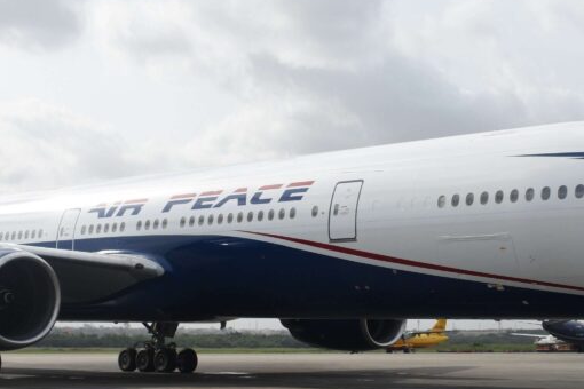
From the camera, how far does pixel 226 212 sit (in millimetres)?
18780

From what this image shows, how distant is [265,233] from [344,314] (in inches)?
79.6

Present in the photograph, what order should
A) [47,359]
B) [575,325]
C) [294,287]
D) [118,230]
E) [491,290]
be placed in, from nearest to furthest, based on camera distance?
[491,290] < [294,287] < [118,230] < [47,359] < [575,325]

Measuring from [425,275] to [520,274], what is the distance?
166 centimetres

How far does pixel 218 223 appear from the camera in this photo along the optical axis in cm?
1880

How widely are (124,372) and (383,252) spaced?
1041cm

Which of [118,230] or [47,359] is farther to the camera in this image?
[47,359]

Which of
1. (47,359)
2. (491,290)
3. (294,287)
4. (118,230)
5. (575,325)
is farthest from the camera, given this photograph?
(575,325)

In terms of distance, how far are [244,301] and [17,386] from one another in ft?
14.0

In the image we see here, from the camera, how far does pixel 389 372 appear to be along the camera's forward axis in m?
24.2

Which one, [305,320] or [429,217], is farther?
[305,320]

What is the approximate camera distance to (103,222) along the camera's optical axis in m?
21.2

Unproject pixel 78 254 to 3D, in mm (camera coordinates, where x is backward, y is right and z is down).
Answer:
(-18898, -3963, 1135)

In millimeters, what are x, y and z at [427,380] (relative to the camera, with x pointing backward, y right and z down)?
(-20507, 2844, 3911)

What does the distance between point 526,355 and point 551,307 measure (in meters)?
38.7

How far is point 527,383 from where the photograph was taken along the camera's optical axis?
19458 millimetres

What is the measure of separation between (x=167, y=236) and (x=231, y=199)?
66.4 inches

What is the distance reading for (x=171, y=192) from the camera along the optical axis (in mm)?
20435

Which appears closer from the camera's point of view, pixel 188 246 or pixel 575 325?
pixel 188 246

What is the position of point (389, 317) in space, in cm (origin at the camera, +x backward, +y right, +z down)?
(-1697, 169, 213)

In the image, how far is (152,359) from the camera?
23.5 metres

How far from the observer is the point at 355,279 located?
16.4 meters

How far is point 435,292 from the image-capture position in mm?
15477
